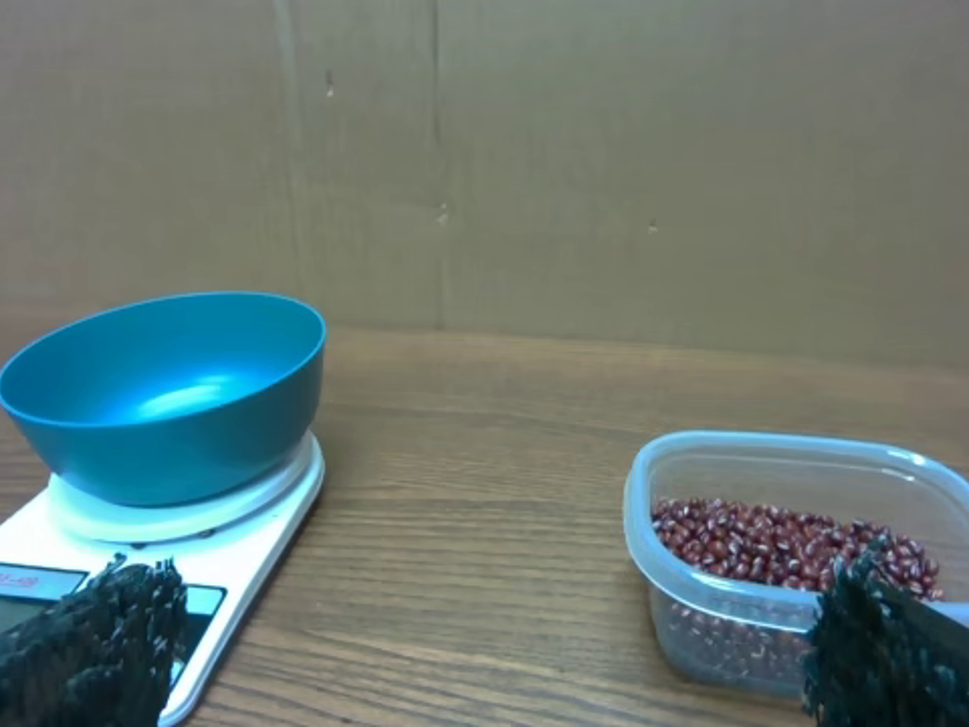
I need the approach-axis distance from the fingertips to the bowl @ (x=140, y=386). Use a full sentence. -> Counting only the direction the gripper points, the bowl @ (x=140, y=386) is ahead of the jaw tips by 30.0 centimeters.
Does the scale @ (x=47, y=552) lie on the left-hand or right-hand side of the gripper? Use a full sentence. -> Relative to the end effector, the scale @ (x=47, y=552) falls on the left.
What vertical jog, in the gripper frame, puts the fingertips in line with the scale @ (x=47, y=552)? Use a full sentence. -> The up/down move of the end effector in its own frame that lines it up with the scale @ (x=47, y=552) is 15.4 centimeters down.
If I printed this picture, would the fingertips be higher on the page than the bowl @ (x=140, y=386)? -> No.
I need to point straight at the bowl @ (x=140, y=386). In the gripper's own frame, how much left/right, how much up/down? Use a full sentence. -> The alignment correction needed for the bowl @ (x=140, y=386) in the gripper's own frame is 23.6 centimeters to the left and 11.8 centimeters down.
